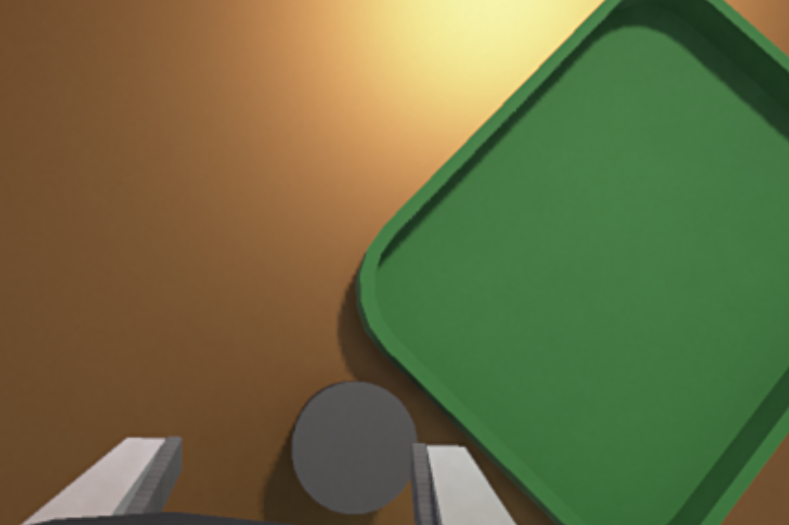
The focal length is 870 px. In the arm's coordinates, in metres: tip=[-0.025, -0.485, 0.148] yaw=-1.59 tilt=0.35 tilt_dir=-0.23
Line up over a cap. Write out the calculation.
Cap: pixel (353, 446)
Spot straight below the gripper: (295, 419)
Offset right in the image ≈ 0.015 m
Offset up in the image ≈ -0.005 m
Image right, in the arm's axes = (cos(yaw), sin(yaw)) = (cos(-1.59), sin(-1.59)) = (-0.019, -1.000)
Image up, in the arm's axes = (-sin(yaw), cos(yaw)) = (1.000, -0.019)
Move = offset right × image right + offset up × image up = 0.015 × (-0.019, -1.000) + (-0.005) × (1.000, -0.019) = (-0.005, -0.015) m
Goal = tip + move = (-0.025, -0.485) + (-0.005, -0.015) = (-0.030, -0.500) m
Length of the move = √((-0.005)² + (-0.015)²) = 0.016 m
Lined up before moving (within 0.02 m)? 0.016 < 0.02, so yes
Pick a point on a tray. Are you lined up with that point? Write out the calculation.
Tray: pixel (645, 268)
Spot straight below the gripper: (295, 419)
Offset right in the image ≈ 0.110 m
Offset up in the image ≈ 0.050 m
Image right, in the arm's axes = (cos(yaw), sin(yaw)) = (cos(-1.59), sin(-1.59)) = (-0.019, -1.000)
Image up, in the arm's axes = (-sin(yaw), cos(yaw)) = (1.000, -0.019)
Move = offset right × image right + offset up × image up = 0.110 × (-0.019, -1.000) + 0.050 × (1.000, -0.019) = (0.048, -0.111) m
Goal = tip + move = (-0.025, -0.485) + (0.048, -0.111) = (0.023, -0.596) m
Length of the move = √(0.048² + (-0.111)²) = 0.121 m
Lined up (within 0.02 m)? 0.121 ≥ 0.02, so no
